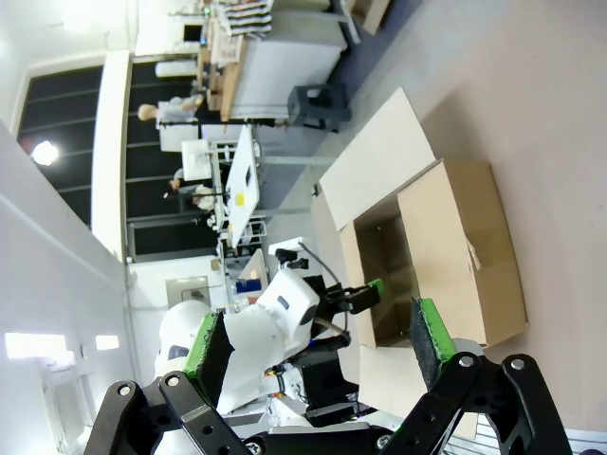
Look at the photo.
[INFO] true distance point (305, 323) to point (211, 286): 17.2 ft.
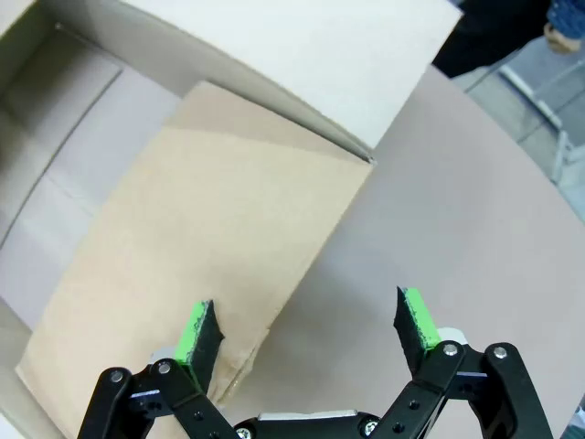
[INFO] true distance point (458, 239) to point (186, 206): 0.8 ft.
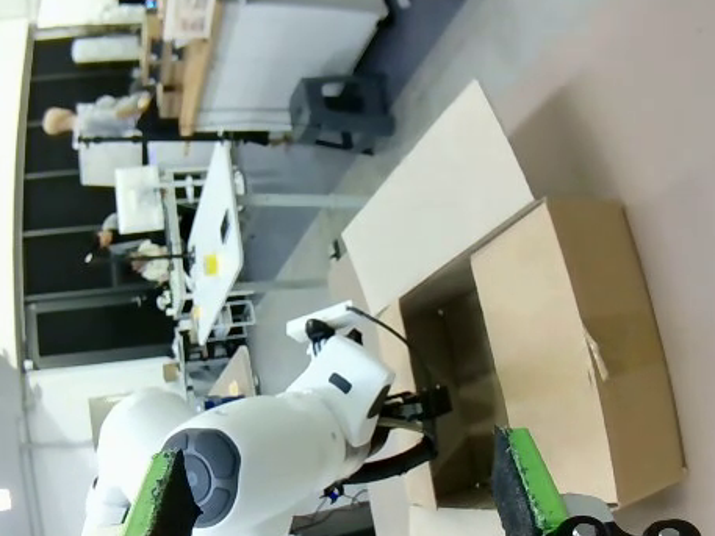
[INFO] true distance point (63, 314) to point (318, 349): 17.4 ft.
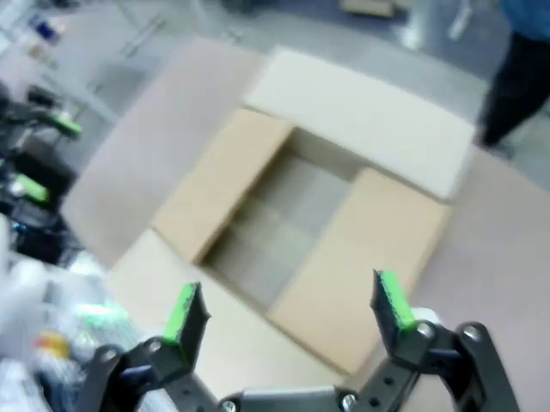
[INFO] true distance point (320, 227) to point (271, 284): 0.4 ft.
